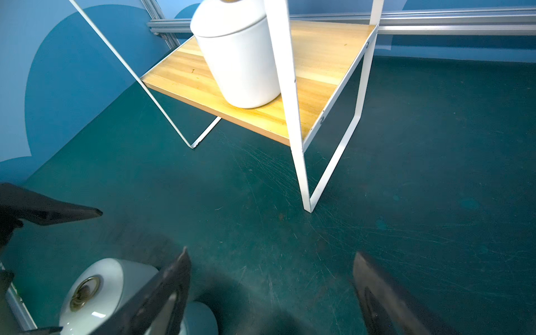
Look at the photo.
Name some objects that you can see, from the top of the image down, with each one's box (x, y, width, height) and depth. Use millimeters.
1. white canister: [190, 0, 90, 108], 147 mm
2. white canister: [59, 258, 99, 77], 211 mm

